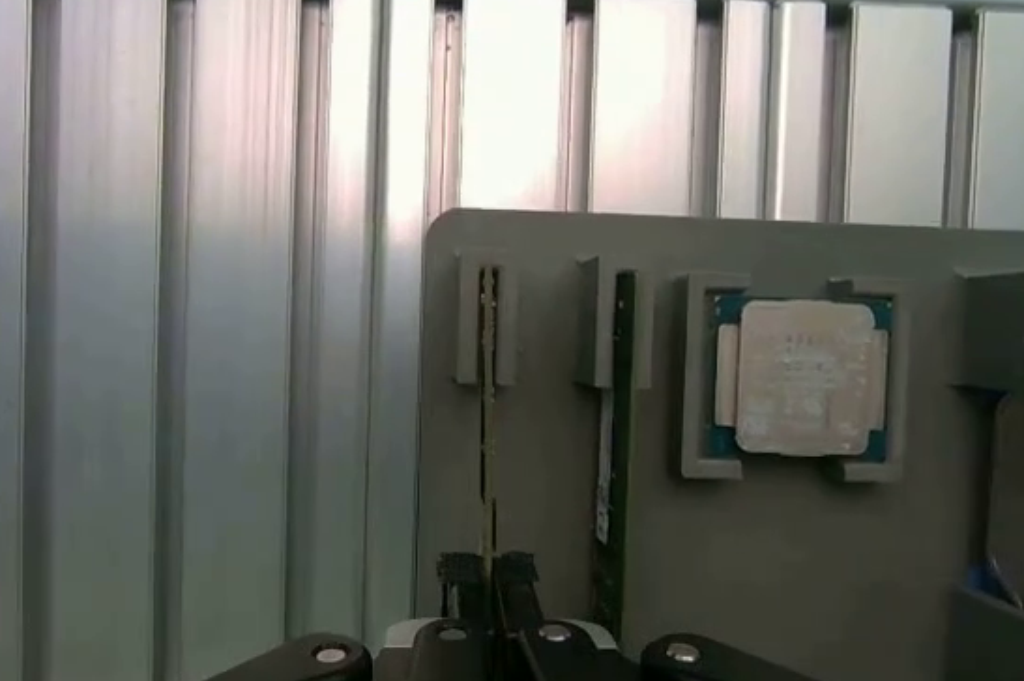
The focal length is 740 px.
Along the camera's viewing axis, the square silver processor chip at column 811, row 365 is 20.5 cm out.
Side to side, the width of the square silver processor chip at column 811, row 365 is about 4.2 cm.
